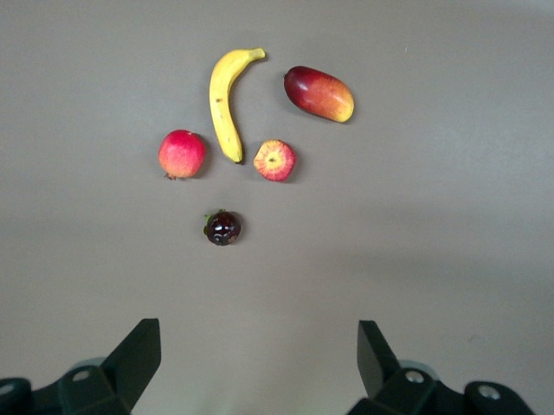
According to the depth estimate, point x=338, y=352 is 643 mm from the camera.
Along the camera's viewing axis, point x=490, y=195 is 575 mm out.
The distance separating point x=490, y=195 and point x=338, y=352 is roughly 396 mm.
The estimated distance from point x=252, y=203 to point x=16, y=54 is 498 mm.
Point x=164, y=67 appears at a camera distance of 582 mm.
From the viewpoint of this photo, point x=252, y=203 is 610 mm away.
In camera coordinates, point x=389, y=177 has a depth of 584 mm.
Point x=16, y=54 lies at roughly 595 mm from the camera.
